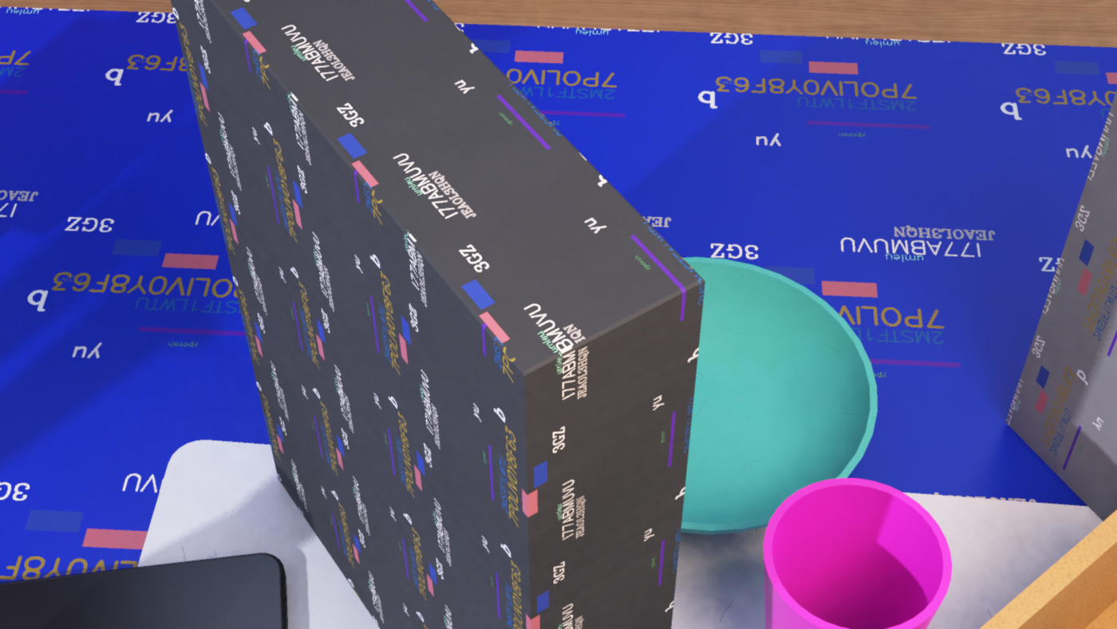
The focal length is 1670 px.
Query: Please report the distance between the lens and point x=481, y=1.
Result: 212.0 centimeters
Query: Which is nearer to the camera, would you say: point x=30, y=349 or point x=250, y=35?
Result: point x=250, y=35
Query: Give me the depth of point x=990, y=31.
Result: 208.1 centimeters
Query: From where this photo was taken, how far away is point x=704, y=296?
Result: 75.3 centimeters
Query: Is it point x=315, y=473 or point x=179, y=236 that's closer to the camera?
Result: point x=315, y=473
